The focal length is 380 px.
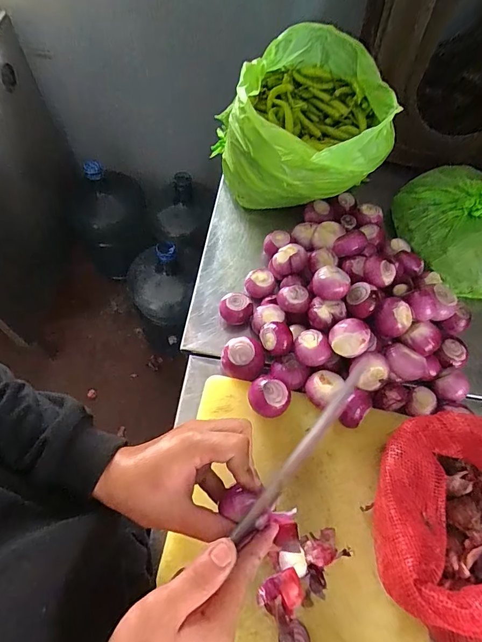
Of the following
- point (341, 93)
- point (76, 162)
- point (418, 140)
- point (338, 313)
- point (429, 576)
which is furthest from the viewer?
point (76, 162)

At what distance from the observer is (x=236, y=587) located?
279mm

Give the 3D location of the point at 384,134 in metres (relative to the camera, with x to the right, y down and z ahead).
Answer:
(0.203, -0.264, 0.537)

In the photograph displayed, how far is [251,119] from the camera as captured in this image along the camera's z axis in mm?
500

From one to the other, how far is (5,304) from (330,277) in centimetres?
112.5

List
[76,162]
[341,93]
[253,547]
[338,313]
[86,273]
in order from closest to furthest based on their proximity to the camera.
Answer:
1. [253,547]
2. [338,313]
3. [341,93]
4. [76,162]
5. [86,273]

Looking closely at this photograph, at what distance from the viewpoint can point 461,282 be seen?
603 millimetres

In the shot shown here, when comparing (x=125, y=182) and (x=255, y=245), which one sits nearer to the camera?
(x=255, y=245)

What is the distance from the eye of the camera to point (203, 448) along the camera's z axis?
313mm

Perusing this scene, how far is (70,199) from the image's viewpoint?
117.7cm

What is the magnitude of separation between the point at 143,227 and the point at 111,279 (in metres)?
0.232

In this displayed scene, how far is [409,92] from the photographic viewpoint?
628 mm

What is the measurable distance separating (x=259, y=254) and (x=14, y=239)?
35.02 inches

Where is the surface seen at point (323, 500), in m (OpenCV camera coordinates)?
(0.101, 0.220, 0.465)

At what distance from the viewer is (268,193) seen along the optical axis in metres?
0.638

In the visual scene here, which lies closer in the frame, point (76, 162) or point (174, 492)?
point (174, 492)

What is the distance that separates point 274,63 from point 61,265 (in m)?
0.969

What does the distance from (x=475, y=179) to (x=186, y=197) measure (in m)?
0.835

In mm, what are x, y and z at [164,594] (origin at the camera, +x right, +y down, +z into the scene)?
(-52, 186, 258)

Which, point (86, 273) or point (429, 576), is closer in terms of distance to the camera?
point (429, 576)

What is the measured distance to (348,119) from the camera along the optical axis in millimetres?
607

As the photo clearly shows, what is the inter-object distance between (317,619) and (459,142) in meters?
0.763

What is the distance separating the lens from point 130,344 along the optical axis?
136.5 centimetres
